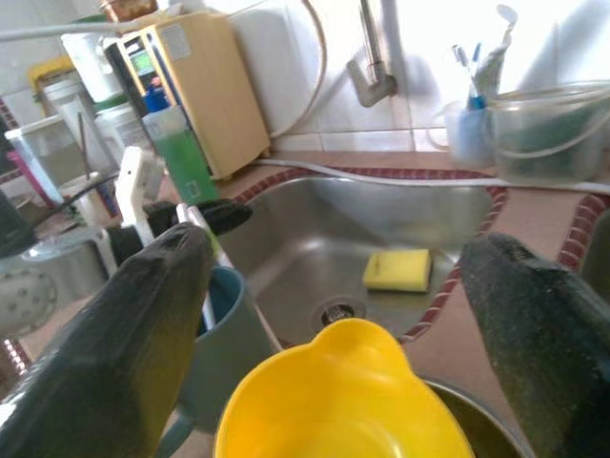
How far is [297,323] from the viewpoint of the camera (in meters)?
0.596

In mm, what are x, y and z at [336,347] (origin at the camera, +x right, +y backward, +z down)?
(18, -210, 68)

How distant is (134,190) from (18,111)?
984mm

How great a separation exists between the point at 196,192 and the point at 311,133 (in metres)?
0.255

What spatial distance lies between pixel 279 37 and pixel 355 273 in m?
0.435

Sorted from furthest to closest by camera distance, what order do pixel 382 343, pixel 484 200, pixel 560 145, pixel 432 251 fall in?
1. pixel 432 251
2. pixel 484 200
3. pixel 560 145
4. pixel 382 343

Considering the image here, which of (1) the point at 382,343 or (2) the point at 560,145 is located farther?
(2) the point at 560,145

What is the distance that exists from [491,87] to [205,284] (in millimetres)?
467

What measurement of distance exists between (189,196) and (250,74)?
0.974 ft

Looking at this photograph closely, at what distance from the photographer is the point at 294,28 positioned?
2.113ft

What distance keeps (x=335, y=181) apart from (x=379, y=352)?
1.499 feet

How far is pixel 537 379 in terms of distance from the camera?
69mm

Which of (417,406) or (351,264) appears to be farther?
(351,264)

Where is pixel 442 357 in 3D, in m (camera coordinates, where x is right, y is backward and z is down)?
(0.098, -0.271, 0.095)

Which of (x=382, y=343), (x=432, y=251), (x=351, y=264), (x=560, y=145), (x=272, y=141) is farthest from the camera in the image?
(x=272, y=141)

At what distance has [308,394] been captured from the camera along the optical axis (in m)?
0.200

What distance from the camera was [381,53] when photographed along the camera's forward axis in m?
0.563

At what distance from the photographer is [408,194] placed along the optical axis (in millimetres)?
557

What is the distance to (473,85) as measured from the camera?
442 millimetres

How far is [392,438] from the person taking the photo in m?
0.189

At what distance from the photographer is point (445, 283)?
0.342 m

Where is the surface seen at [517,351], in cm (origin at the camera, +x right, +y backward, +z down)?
(4.2, -7.4, 2.5)

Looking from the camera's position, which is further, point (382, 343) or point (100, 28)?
point (100, 28)
